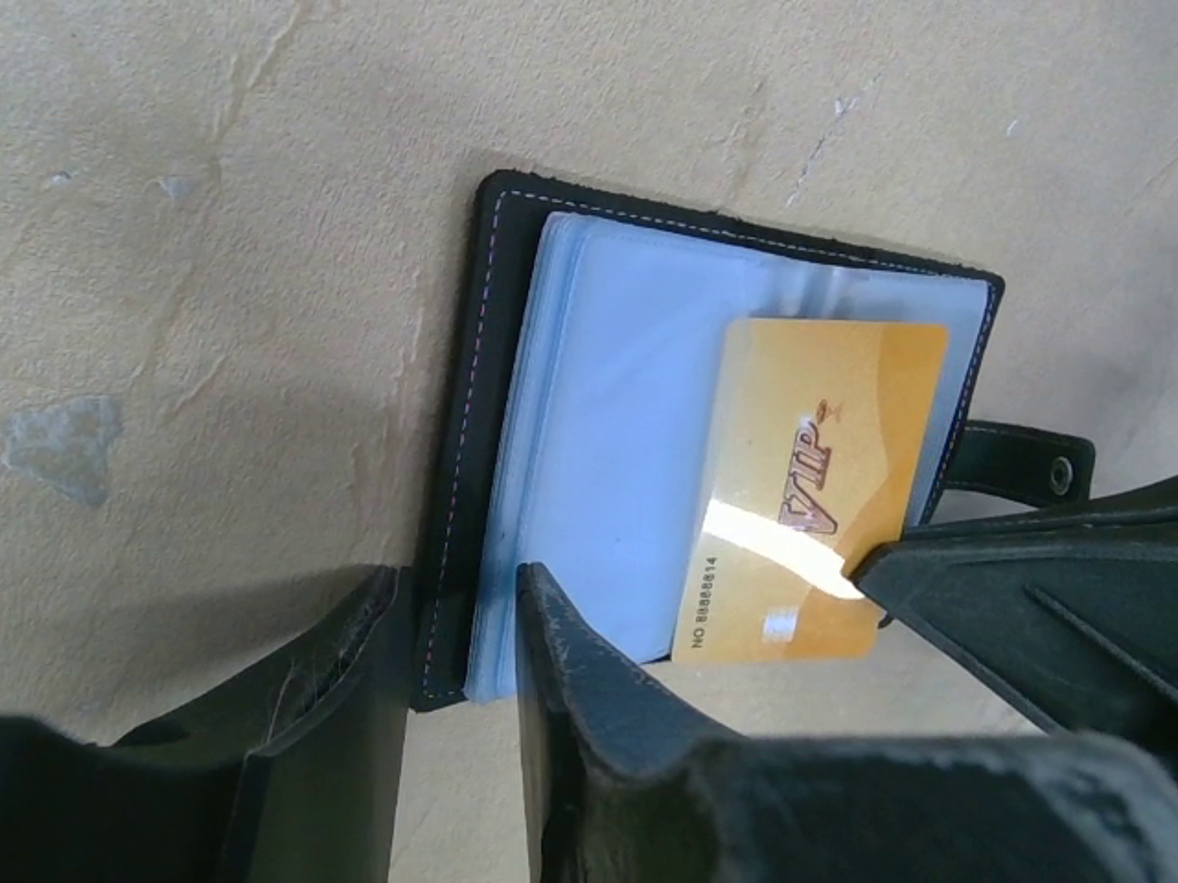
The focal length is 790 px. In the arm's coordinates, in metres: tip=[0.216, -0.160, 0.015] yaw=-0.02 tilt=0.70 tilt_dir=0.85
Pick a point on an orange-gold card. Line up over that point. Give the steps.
Orange-gold card: pixel (825, 394)
Spot straight below the gripper: (453, 574)
Error right in the image ≈ 0.086 m
Error up in the image ≈ 0.028 m
Image right, in the arm's axes = (cos(yaw), sin(yaw)) = (cos(-0.02), sin(-0.02)) = (1.000, -0.020)
Image up, in the arm's axes = (-sin(yaw), cos(yaw)) = (0.020, 1.000)
Move = error right · image right + error up · image up = 0.086 · (1.000, -0.020) + 0.028 · (0.020, 1.000) = (0.087, 0.026) m
Goal = tip + move = (0.216, -0.160) + (0.087, 0.026) = (0.303, -0.134) m
Length of the move = √(0.087² + 0.026²) = 0.091 m
Lined up before moving (within 0.02 m)? 0.091 ≥ 0.02, so no
